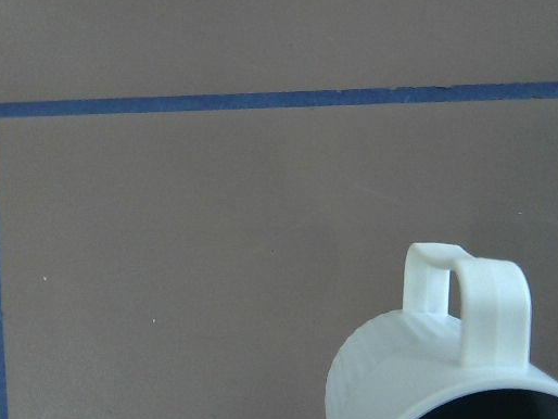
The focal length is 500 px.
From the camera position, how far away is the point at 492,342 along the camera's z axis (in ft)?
0.432

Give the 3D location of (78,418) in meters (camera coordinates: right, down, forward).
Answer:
(-0.135, 0.141, 0.345)

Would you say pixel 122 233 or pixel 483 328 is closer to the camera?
pixel 483 328

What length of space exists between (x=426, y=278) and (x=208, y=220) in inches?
6.35

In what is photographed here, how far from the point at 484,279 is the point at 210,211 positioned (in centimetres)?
22.1

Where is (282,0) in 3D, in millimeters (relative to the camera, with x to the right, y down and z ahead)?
(3, -131, 319)

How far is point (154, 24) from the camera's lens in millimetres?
329

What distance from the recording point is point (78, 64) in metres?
0.336

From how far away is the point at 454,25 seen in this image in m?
0.306

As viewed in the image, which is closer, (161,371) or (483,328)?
(483,328)

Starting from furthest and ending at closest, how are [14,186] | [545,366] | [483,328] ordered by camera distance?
[14,186] → [545,366] → [483,328]

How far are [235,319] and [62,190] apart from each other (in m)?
0.142

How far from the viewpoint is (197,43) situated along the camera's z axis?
32.6cm

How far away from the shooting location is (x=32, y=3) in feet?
1.111

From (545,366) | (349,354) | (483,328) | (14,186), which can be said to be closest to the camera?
(483,328)

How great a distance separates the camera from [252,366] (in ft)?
1.081

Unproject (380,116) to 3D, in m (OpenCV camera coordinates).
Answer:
(0.063, -0.058, 0.314)

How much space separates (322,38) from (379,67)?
1.57 inches

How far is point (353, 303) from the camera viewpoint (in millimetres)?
320

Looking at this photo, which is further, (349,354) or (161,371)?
(161,371)

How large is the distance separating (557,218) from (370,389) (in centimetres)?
22.6

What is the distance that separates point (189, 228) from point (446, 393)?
0.781ft

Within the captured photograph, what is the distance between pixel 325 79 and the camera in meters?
0.317
